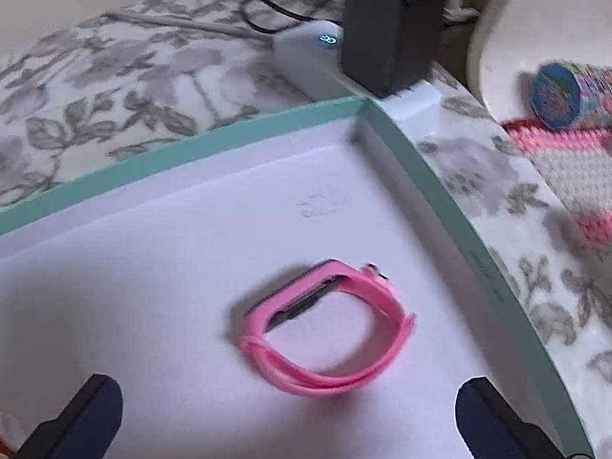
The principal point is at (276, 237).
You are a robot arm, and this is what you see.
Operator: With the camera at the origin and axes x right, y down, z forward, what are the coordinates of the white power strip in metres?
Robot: 0.015, -0.137, 0.235
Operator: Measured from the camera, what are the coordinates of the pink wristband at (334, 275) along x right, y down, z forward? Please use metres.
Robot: 0.019, 0.006, 0.159
